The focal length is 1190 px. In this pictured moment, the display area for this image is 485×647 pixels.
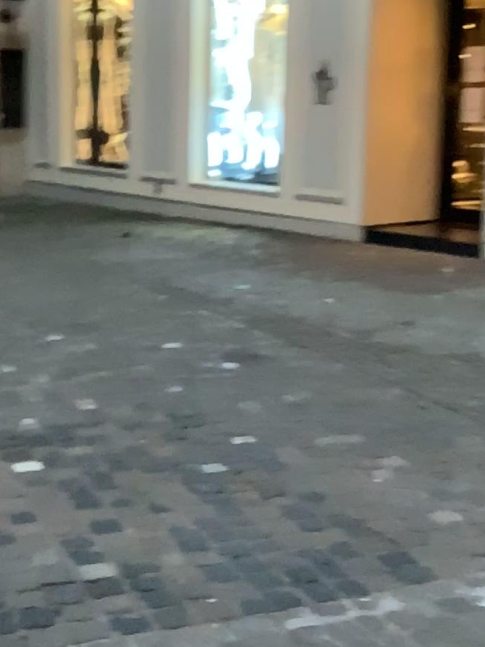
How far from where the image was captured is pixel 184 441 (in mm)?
4409

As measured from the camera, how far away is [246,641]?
9.48 feet

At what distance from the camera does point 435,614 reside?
120 inches

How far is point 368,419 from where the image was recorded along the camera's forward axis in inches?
185
